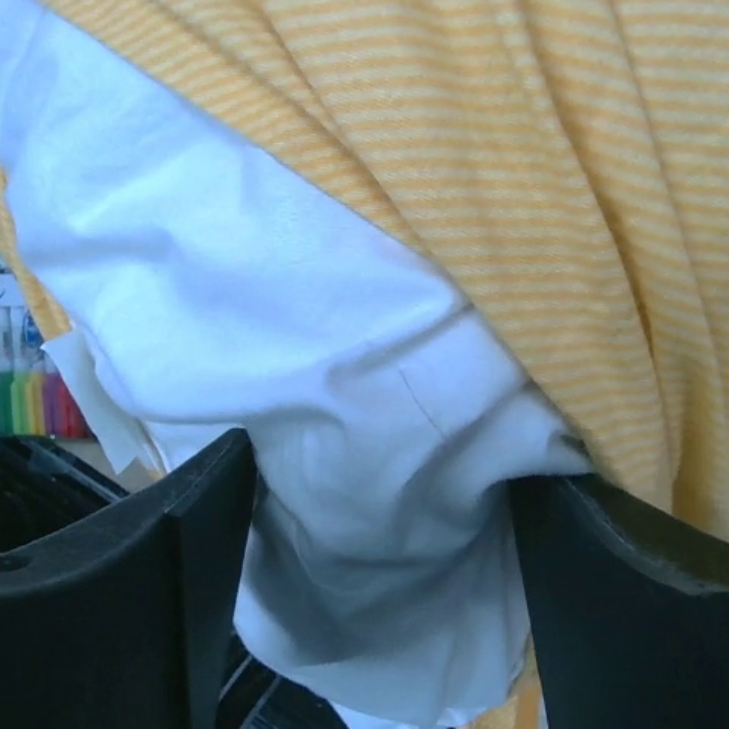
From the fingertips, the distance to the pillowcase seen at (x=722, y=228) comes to 0.081 m.
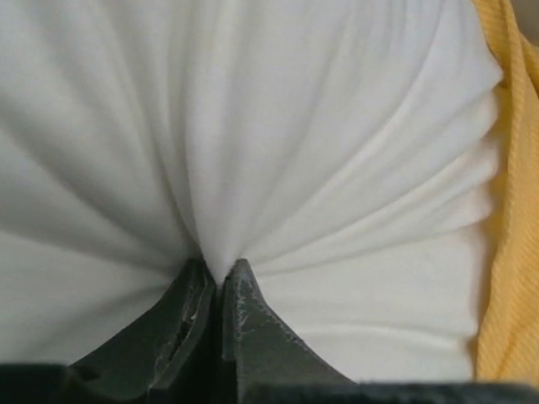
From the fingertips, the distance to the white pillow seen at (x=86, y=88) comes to 0.060 m.
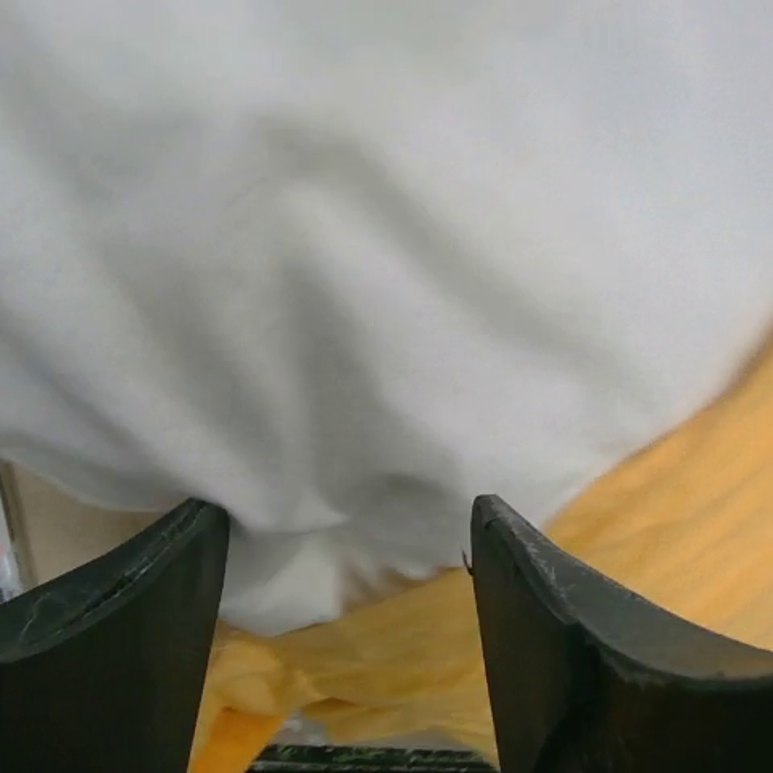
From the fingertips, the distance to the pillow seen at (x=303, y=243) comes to 0.057 m.
